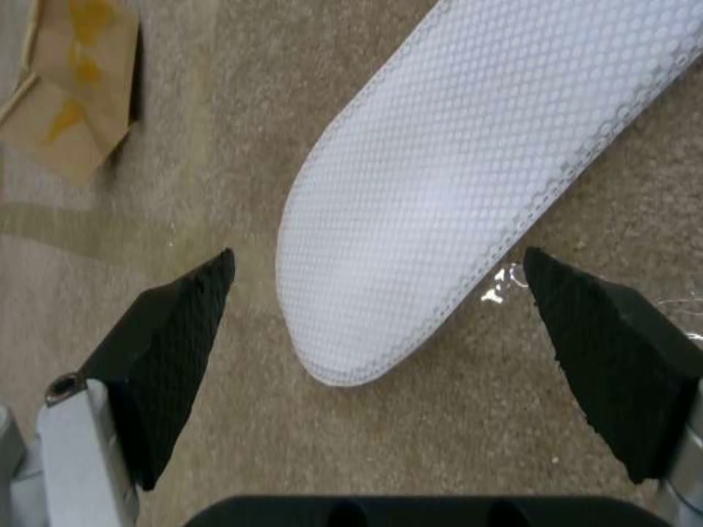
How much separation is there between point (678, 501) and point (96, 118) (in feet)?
1.423

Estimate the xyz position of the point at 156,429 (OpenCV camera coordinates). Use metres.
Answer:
(-0.043, 0.027, 0.078)

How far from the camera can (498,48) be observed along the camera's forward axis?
0.545 feet

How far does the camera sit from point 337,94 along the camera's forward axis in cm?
22.3

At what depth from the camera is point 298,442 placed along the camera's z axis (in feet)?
0.764

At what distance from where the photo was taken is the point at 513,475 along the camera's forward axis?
163mm

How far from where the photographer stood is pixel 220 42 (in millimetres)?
290

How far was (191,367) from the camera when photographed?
0.094 metres

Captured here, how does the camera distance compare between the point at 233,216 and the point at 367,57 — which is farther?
the point at 233,216

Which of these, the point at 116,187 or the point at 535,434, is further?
the point at 116,187

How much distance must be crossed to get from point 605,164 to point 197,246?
28.0 centimetres

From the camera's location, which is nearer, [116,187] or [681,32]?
[681,32]

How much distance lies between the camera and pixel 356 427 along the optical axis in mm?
209

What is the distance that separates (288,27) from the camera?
0.247m

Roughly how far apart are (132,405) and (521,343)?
0.500 ft

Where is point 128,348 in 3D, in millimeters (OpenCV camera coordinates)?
(-48, 14, 76)

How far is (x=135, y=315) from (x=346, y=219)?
0.135m

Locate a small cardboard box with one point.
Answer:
[69,88]
